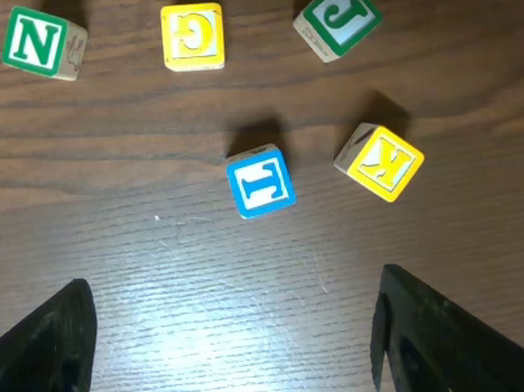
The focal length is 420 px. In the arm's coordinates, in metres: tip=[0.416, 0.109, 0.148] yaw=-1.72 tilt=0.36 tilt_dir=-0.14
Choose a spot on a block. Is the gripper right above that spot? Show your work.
Block: at (340, 16)
Going straight down, the gripper lands at: (228, 196)
Gap right in the picture ~ 0.055 m
Gap up in the picture ~ 0.096 m
Picture right, in the arm's axes = (cos(yaw), sin(yaw)) = (cos(-1.72), sin(-1.72)) = (-0.149, -0.989)
Picture up, in the arm's axes = (-sin(yaw), cos(yaw)) = (0.989, -0.149)
Move = gap right * picture right + gap up * picture up = 0.055 * (-0.149, -0.989) + 0.096 * (0.989, -0.149) = (0.087, -0.069) m
New position = tip + move = (0.416, 0.109) + (0.087, -0.069) = (0.503, 0.040) m
Length of the move = sqrt(0.087**2 + (-0.069)**2) = 0.111 m
Lined up (within 0.02 m)? 0.111 >= 0.02, so no
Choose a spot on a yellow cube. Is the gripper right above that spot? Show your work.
Yellow cube: at (193, 21)
Going straight down, the gripper lands at: (228, 196)
Gap right in the picture ~ -0.017 m
Gap up in the picture ~ 0.093 m
Picture right, in the arm's axes = (cos(yaw), sin(yaw)) = (cos(-1.72), sin(-1.72)) = (-0.149, -0.989)
Picture up, in the arm's axes = (-sin(yaw), cos(yaw)) = (0.989, -0.149)
Move = gap right * picture right + gap up * picture up = -0.017 * (-0.149, -0.989) + 0.093 * (0.989, -0.149) = (0.095, 0.003) m
New position = tip + move = (0.416, 0.109) + (0.095, 0.003) = (0.511, 0.112) m
Length of the move = sqrt(0.095**2 + 0.003**2) = 0.095 m
Lined up (within 0.02 m)? 0.095 >= 0.02, so no
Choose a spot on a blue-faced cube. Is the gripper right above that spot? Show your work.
Blue-faced cube: at (257, 168)
Going straight down, the gripper lands at: (228, 196)
Gap right in the picture ~ 0.015 m
Gap up in the picture ~ 0.019 m
Picture right, in the arm's axes = (cos(yaw), sin(yaw)) = (cos(-1.72), sin(-1.72)) = (-0.149, -0.989)
Picture up, in the arm's axes = (-sin(yaw), cos(yaw)) = (0.989, -0.149)
Move = gap right * picture right + gap up * picture up = 0.015 * (-0.149, -0.989) + 0.019 * (0.989, -0.149) = (0.017, -0.018) m
New position = tip + move = (0.416, 0.109) + (0.017, -0.018) = (0.433, 0.091) m
Length of the move = sqrt(0.017**2 + (-0.018)**2) = 0.025 m
Lined up (within 0.02 m)? 0.025 >= 0.02, so no
